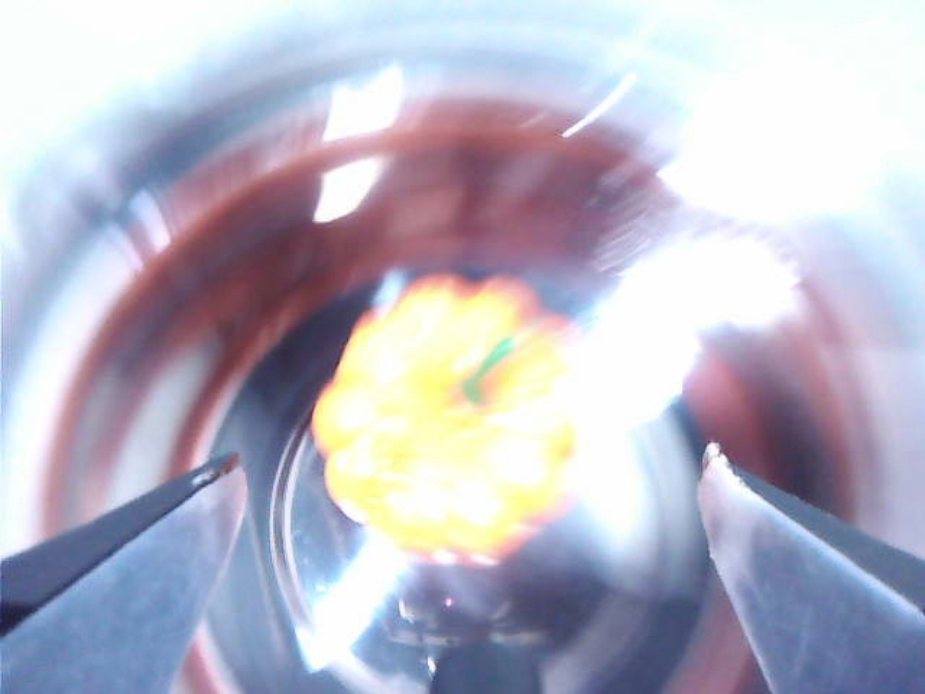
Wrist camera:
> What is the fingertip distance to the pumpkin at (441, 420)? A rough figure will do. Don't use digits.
Four centimetres
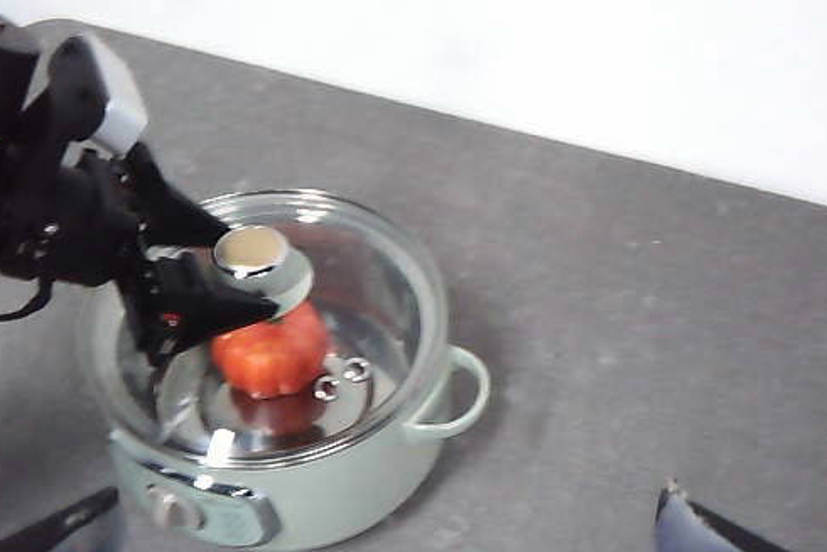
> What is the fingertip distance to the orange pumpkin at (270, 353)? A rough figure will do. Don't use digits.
Forty-one centimetres
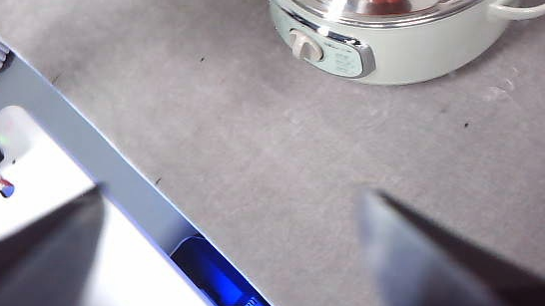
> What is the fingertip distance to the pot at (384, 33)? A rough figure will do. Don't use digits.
Twenty-eight centimetres
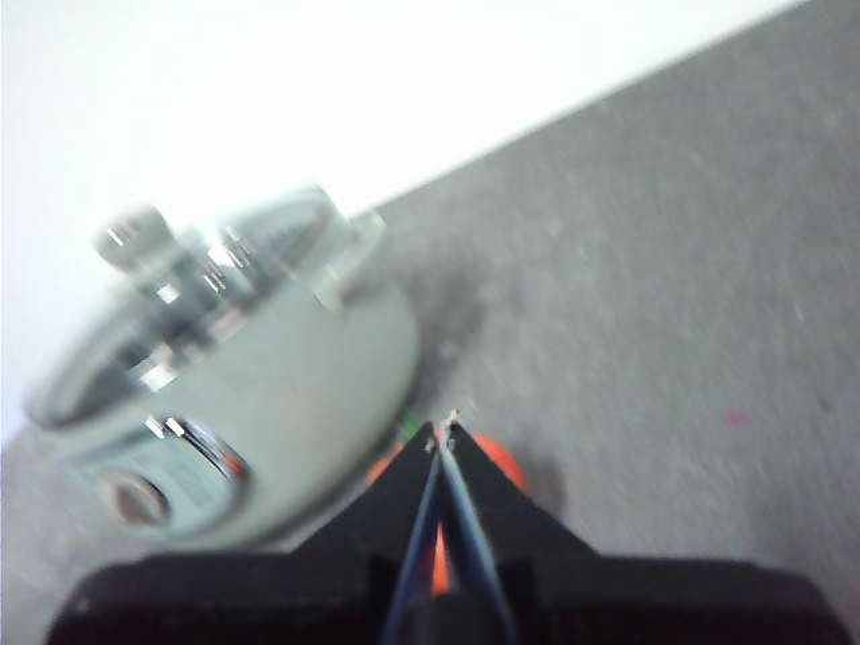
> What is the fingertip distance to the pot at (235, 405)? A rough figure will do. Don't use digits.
Twenty-three centimetres
